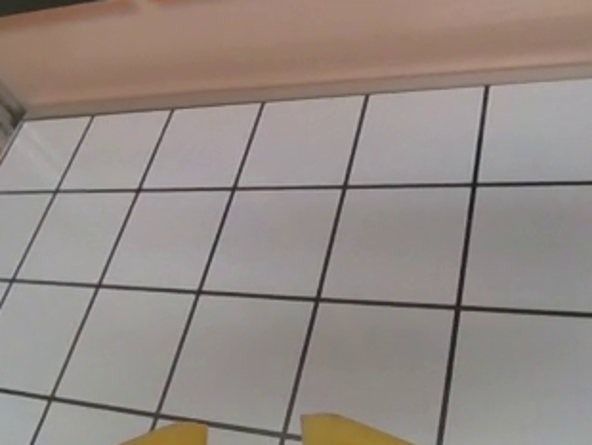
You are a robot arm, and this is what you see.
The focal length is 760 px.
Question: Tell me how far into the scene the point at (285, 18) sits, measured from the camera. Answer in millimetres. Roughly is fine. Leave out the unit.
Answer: 645

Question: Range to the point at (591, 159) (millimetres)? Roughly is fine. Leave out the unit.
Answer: 538

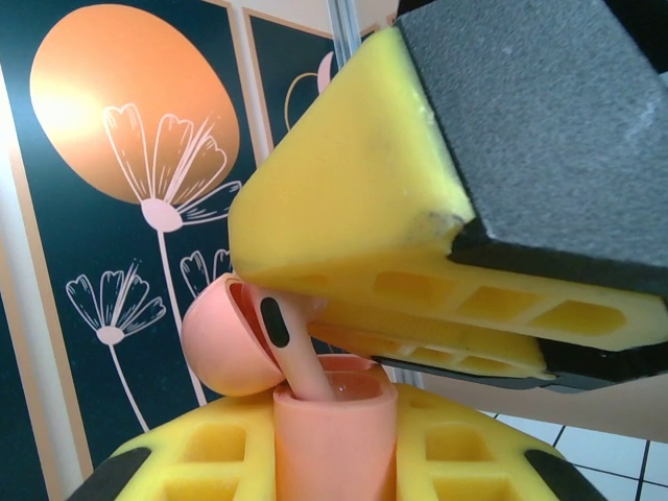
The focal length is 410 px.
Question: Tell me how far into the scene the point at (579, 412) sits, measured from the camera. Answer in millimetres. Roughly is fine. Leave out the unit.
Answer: 651

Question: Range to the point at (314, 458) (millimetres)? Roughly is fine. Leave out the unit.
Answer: 67

